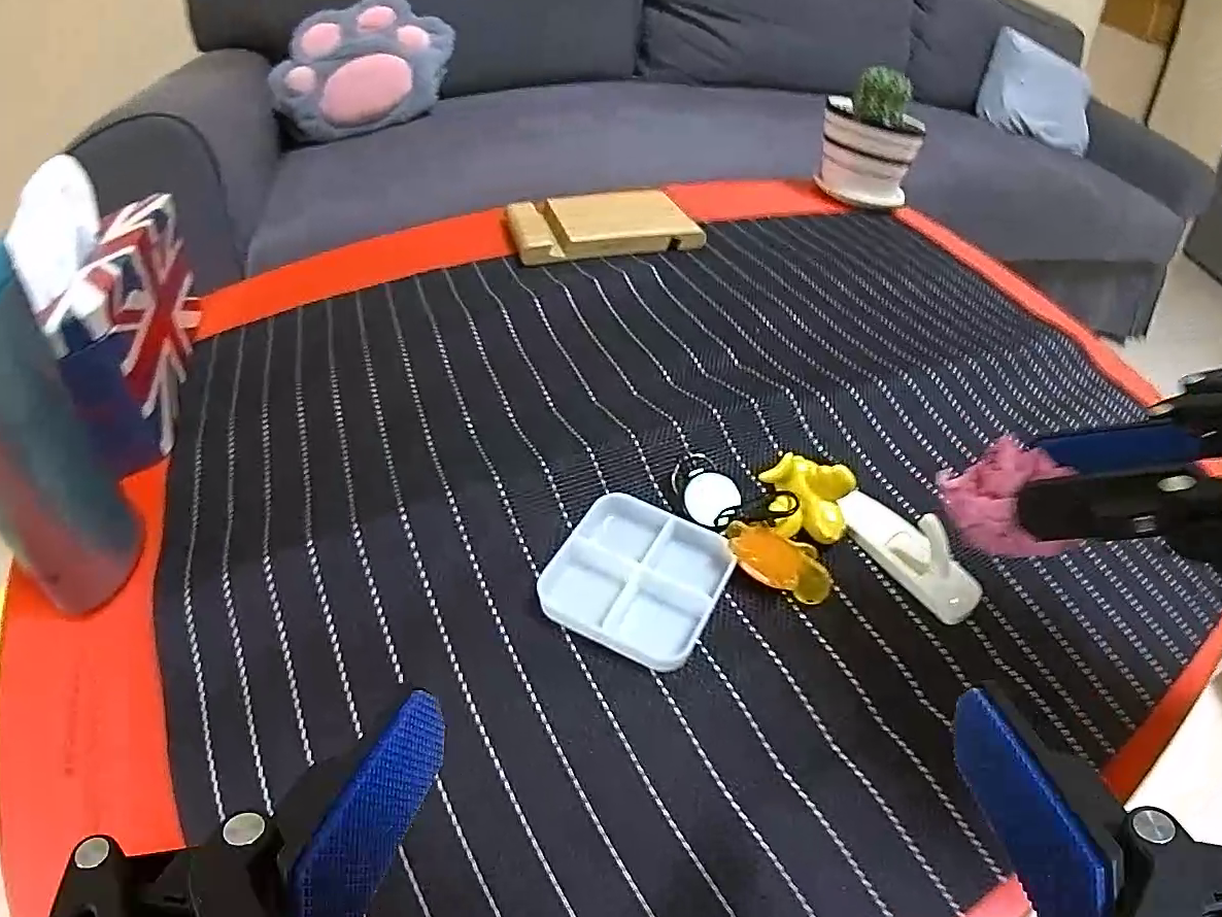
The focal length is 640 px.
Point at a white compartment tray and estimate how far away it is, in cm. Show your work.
Position in the image: (636, 580)
Opposite edges: (562, 543), (710, 614)
Size in pixels = √((710 − 562)² + (614 − 543)²) = 164 px
Physical size ≈ 5.8 cm
Distance from the camera = focal length × physical size ÷ size in pixels = 640 × 5.8 ÷ 164 = 22.6 cm
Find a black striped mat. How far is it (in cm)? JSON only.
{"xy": [589, 400], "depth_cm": 29.4}
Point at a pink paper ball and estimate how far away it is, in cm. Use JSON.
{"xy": [986, 498], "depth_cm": 17.8}
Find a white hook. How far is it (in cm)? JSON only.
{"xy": [914, 549], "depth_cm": 24.5}
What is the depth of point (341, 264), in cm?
36.5
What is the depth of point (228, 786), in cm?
15.4
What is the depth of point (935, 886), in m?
0.167
